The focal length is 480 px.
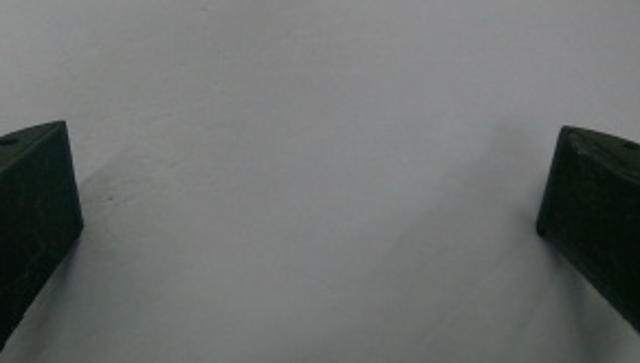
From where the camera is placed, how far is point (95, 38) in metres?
0.109

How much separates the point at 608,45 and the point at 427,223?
6.9 cm

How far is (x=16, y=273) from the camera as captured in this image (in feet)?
0.219

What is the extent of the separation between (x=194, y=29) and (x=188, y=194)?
0.140 feet

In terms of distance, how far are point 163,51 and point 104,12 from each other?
20mm

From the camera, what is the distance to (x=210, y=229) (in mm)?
96

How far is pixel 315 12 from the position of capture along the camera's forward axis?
118 millimetres

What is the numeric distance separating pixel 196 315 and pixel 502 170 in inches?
2.79

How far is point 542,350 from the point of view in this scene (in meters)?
0.095

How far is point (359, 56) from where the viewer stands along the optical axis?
11.5cm

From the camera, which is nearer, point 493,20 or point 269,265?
point 269,265

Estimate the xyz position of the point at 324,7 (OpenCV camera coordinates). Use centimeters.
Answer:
(0.1, -4.4, 11.9)

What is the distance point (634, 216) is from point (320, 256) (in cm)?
5.2

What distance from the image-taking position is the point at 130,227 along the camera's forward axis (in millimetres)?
95

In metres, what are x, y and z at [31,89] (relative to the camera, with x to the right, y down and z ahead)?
(-0.066, -0.021, 0.103)

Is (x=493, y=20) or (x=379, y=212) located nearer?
(x=379, y=212)

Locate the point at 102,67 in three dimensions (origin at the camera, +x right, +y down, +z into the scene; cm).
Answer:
(-5.1, -2.7, 10.7)

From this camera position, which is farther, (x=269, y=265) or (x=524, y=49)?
(x=524, y=49)

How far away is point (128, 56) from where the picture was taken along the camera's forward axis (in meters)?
0.108

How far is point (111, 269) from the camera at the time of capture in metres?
0.091

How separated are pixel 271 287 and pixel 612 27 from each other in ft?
0.352
